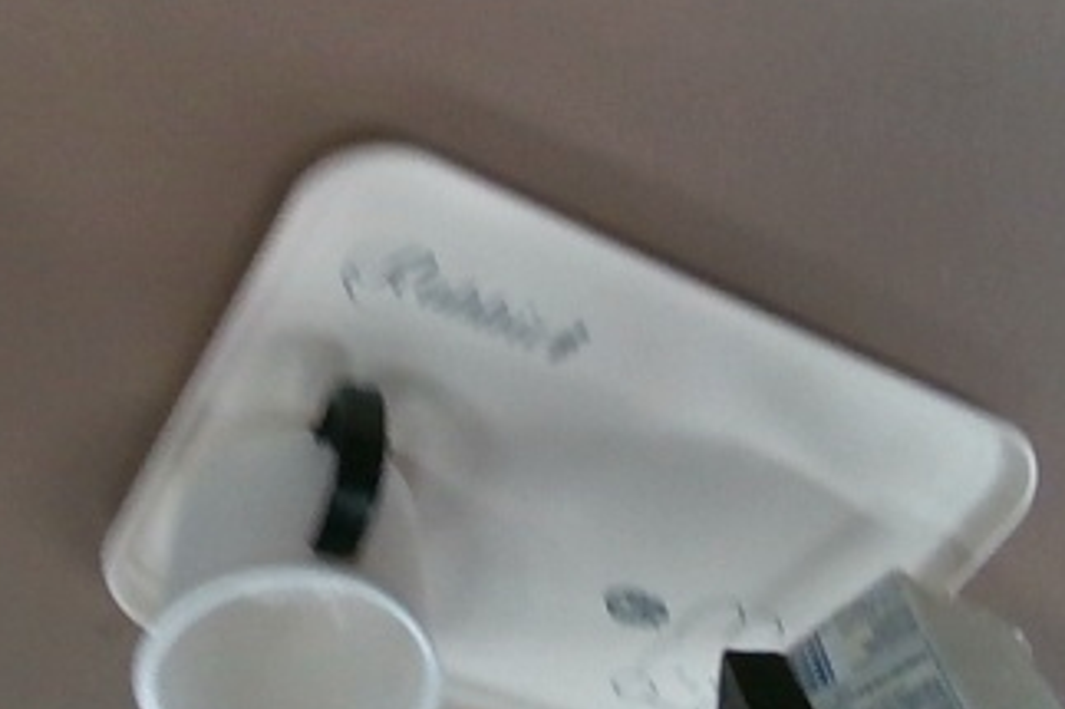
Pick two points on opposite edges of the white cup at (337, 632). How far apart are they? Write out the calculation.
Physical size ≈ 8.5 cm
Endpoints: (174, 580), (438, 664)
Apparent size = √((438 - 174)² + (664 - 580)²) = 277 px
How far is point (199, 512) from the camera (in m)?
0.428
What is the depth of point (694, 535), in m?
0.492
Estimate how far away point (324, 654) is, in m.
0.442
